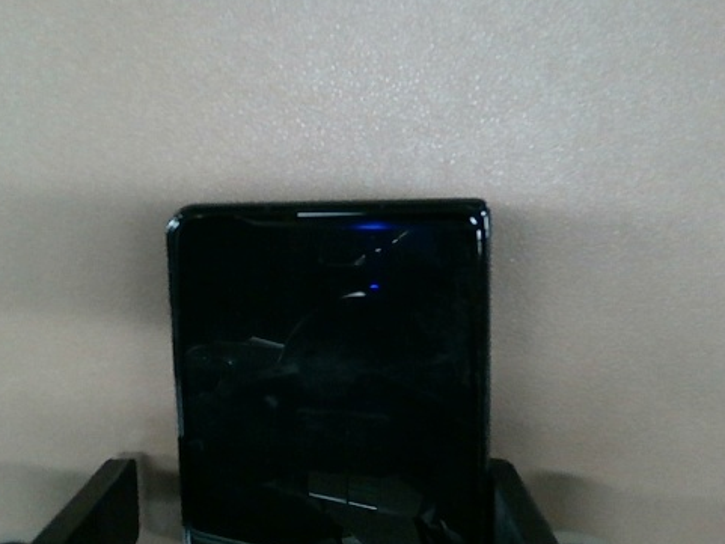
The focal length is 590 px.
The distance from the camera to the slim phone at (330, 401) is thirteen centimetres.
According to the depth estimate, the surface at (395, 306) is twelve centimetres from the camera.
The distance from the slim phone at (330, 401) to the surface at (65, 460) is seven centimetres.
